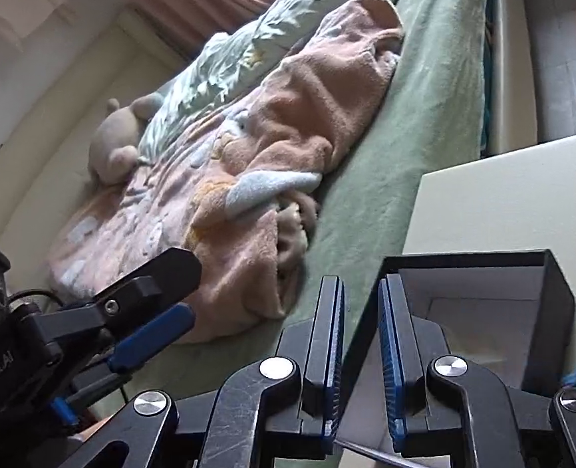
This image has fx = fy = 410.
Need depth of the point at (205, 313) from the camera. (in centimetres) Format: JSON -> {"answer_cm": 39.8}
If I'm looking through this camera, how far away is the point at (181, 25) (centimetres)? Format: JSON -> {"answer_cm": 203.8}
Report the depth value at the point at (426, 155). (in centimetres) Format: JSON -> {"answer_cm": 37.7}
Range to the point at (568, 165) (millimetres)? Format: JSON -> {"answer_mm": 230}
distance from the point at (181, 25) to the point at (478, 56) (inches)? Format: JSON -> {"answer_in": 77.5}
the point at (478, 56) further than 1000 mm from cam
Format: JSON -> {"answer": false}
